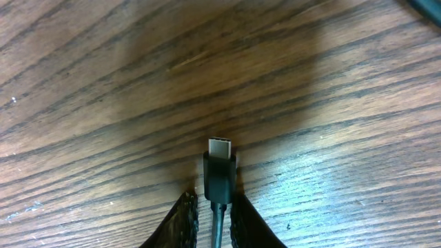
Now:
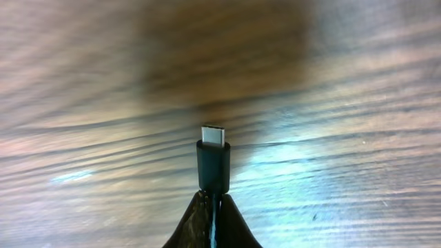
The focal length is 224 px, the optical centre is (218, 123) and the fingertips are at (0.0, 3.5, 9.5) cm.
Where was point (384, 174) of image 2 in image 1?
[352, 170]
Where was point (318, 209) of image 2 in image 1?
[290, 217]
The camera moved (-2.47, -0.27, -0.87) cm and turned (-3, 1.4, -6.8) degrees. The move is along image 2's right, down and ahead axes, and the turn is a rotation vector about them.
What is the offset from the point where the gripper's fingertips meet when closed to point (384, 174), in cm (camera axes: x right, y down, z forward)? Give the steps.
Match in image 1: (352, 170)
Lens distortion: small
With the camera's turn undone = (352, 170) rotated by (3, -1.4, 6.8) degrees = (338, 172)
Disparity in x = 338 - 384 = -46 px
Pixels from centre = 338 - 218 = 120 px
Depth = (focal length × move right - pixels from centre × move ahead) / disparity = (224 × (-2.47) - 120 × (-0.87)) / (-46) = (-553.28 - (-104.4)) / (-46) = -448.88 / (-46) = 9.8 cm
Right of the camera = (x - centre x) × depth / focal length = (384 - 218) × 9.8 / 224 = 7.3 cm
Down from the camera = (y - centre y) × depth / focal length = (174 - 123) × 9.8 / 224 = 2.2 cm
Offset = (right, down, depth) - fingertips = (7.3, 2.2, 9.8) - (0.0, 3.5, 9.5) = (7.3, -1.3, 0.3) cm
Between the fingers? no
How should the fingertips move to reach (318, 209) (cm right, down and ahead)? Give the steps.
Match in image 1: (290, 217)
Lens distortion: small
With the camera's turn undone = (290, 217) rotated by (3, -1.4, 6.8) degrees = (272, 210)
Disparity in x = 272 - 318 = -46 px
Pixels from centre = 272 - 218 = 54 px
Depth = (focal length × move right - pixels from centre × move ahead) / disparity = (224 × (-2.47) - 54 × (-0.87)) / (-46) = (-553.28 - (-46.98)) / (-46) = -506.3 / (-46) = 11.0 cm
Right of the camera = (x - centre x) × depth / focal length = (318 - 218) × 11.0 / 224 = 4.9 cm
Down from the camera = (y - centre y) × depth / focal length = (209 - 123) × 11.0 / 224 = 4.2 cm
Offset = (right, down, depth) - fingertips = (4.9, 4.2, 11.0) - (0.0, 3.5, 9.5) = (4.9, 0.7, 1.5) cm
Between the fingers? maybe
